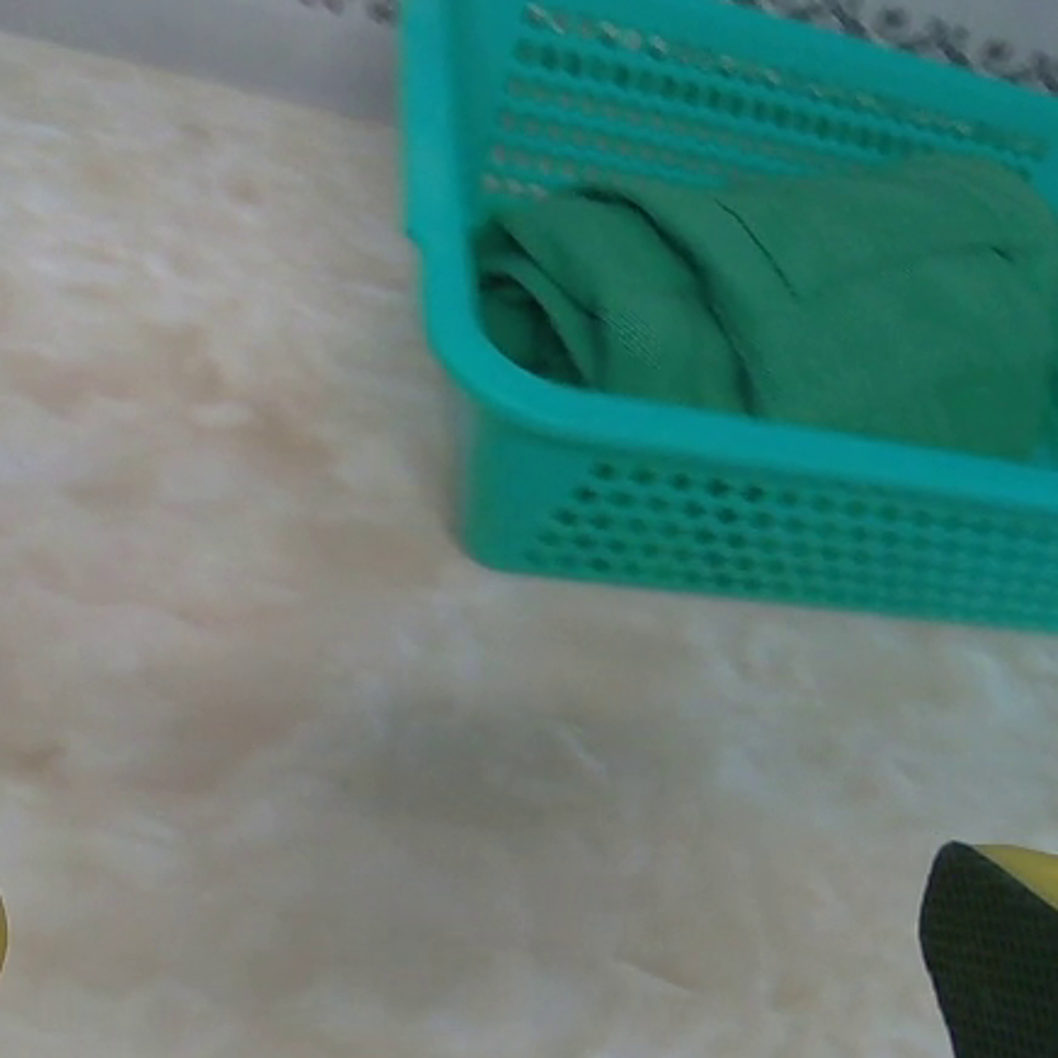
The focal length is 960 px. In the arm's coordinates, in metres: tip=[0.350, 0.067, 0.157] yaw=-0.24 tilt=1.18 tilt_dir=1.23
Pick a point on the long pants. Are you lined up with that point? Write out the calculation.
Long pants: at (828, 294)
Going straight down, the gripper lands: below the image
Offset right in the image ≈ 0.127 m
Offset up in the image ≈ 0.212 m
Image right, in the arm's axes = (cos(yaw), sin(yaw)) = (cos(-0.24), sin(-0.24)) = (0.971, -0.238)
Image up, in the arm's axes = (-sin(yaw), cos(yaw)) = (0.238, 0.971)
Move = offset right × image right + offset up × image up = 0.127 × (0.971, -0.238) + 0.212 × (0.238, 0.971) = (0.174, 0.176) m
Target = tip + move = (0.350, 0.067) + (0.174, 0.176) = (0.524, 0.243) m
Distance to move = √(0.174² + 0.176²) = 0.247 m
Lined up (within 0.02 m)? 0.247 ≥ 0.02, so no
